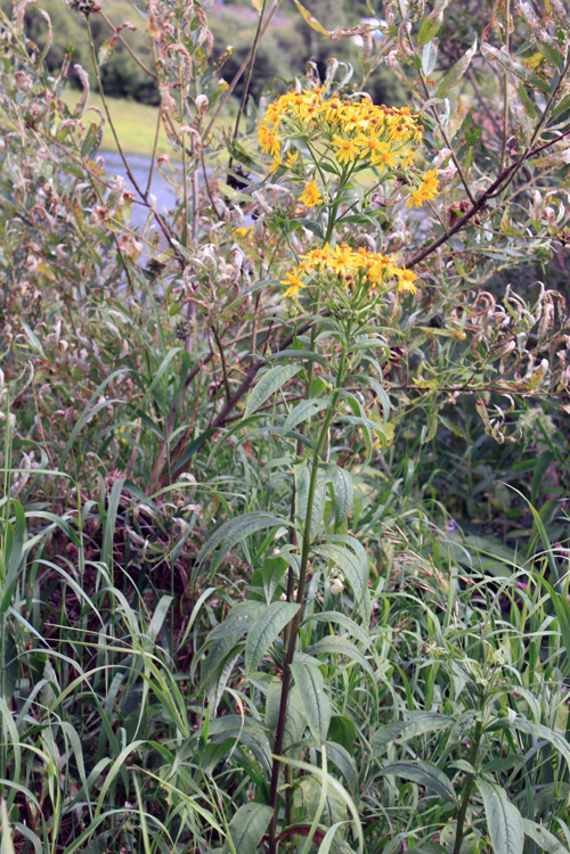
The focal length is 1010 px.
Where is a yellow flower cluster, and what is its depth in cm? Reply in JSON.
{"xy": [342, 128], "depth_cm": 106.6}
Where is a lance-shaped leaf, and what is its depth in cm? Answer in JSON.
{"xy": [237, 533], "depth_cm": 105.7}
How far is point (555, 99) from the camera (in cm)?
126.5
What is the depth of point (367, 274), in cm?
102.6
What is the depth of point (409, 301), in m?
1.551
